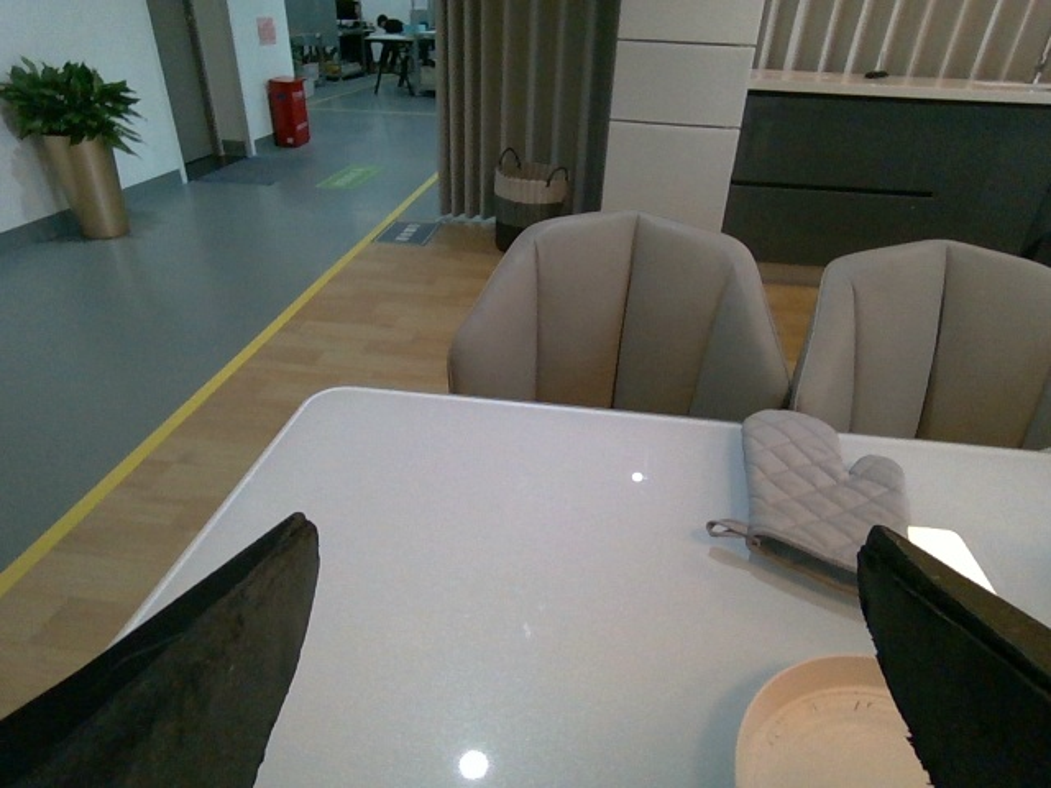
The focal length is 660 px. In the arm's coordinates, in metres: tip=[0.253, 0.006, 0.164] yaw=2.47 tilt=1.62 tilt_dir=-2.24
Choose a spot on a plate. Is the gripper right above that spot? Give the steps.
Plate: pixel (823, 726)
Going straight down, the gripper lands: below the image
Offset right in the image ≈ 0.206 m
Offset up in the image ≈ 0.213 m
Image right, in the arm's axes = (cos(yaw), sin(yaw)) = (cos(2.47), sin(2.47)) = (-0.783, 0.622)
Image up, in the arm's axes = (-sin(yaw), cos(yaw)) = (-0.622, -0.783)
Move = offset right × image right + offset up × image up = 0.206 × (-0.783, 0.622) + 0.213 × (-0.622, -0.783) = (-0.294, -0.039) m
Goal = tip + move = (0.253, 0.006) + (-0.294, -0.039) = (-0.041, -0.033) m
Length of the move = √((-0.294)² + (-0.039)²) = 0.297 m
Lined up (within 0.02 m)? 0.297 ≥ 0.02, so no
